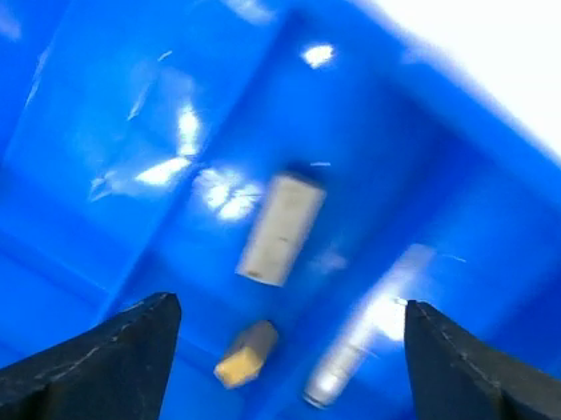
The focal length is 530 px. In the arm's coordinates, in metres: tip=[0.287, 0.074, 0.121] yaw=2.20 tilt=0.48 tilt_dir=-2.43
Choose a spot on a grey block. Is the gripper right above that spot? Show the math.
Grey block: at (279, 230)
Going straight down, the gripper lands at: (304, 207)
Error right in the picture ≈ -0.010 m
Error up in the picture ≈ -0.011 m
Picture right, in the arm's axes = (cos(yaw), sin(yaw)) = (cos(2.20), sin(2.20)) = (-0.589, 0.808)
Picture up, in the arm's axes = (-sin(yaw), cos(yaw)) = (-0.808, -0.589)
Move = error right * picture right + error up * picture up = -0.010 * (-0.589, 0.808) + (-0.011) * (-0.808, -0.589) = (0.015, -0.002) m
Target = tip + move = (0.287, 0.074) + (0.015, -0.002) = (0.302, 0.072) m
Distance to move = sqrt(0.015^2 + (-0.002)^2) = 0.015 m
Lined up (within 0.02 m)? 0.015 < 0.02, so yes
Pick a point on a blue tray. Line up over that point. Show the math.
Blue tray: at (43, 86)
Going straight down, the gripper lands at: (304, 207)
Error right in the picture ≈ -0.115 m
Error up in the picture ≈ 0.049 m
Picture right, in the arm's axes = (cos(yaw), sin(yaw)) = (cos(2.20), sin(2.20)) = (-0.589, 0.808)
Picture up, in the arm's axes = (-sin(yaw), cos(yaw)) = (-0.808, -0.589)
Move = error right * picture right + error up * picture up = -0.115 * (-0.589, 0.808) + 0.049 * (-0.808, -0.589) = (0.028, -0.122) m
Target = tip + move = (0.287, 0.074) + (0.028, -0.122) = (0.315, -0.048) m
Distance to move = sqrt(0.028^2 + (-0.122)^2) = 0.125 m
Lined up to begin with (within 0.02 m)? 0.125 >= 0.02, so no
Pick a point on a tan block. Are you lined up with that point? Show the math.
Tan block: at (244, 354)
Going straight down, the gripper lands at: (304, 207)
Error right in the picture ≈ -0.027 m
Error up in the picture ≈ -0.072 m
Picture right, in the arm's axes = (cos(yaw), sin(yaw)) = (cos(2.20), sin(2.20)) = (-0.589, 0.808)
Picture up, in the arm's axes = (-sin(yaw), cos(yaw)) = (-0.808, -0.589)
Move = error right * picture right + error up * picture up = -0.027 * (-0.589, 0.808) + (-0.072) * (-0.808, -0.589) = (0.074, 0.021) m
Target = tip + move = (0.287, 0.074) + (0.074, 0.021) = (0.361, 0.095) m
Distance to move = sqrt(0.074^2 + 0.021^2) = 0.077 m
Lined up (within 0.02 m)? 0.077 >= 0.02, so no
